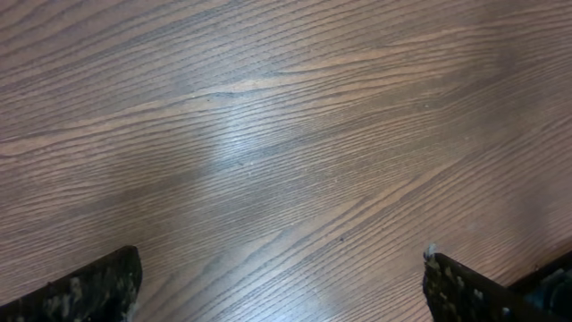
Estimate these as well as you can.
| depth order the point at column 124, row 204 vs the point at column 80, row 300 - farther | point at column 124, row 204 |
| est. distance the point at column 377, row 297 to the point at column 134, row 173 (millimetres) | 308 |
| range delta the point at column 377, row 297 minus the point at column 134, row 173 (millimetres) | 80 |
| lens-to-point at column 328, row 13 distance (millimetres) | 320 |
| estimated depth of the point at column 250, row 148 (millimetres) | 303 |
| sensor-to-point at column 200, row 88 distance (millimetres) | 286 |
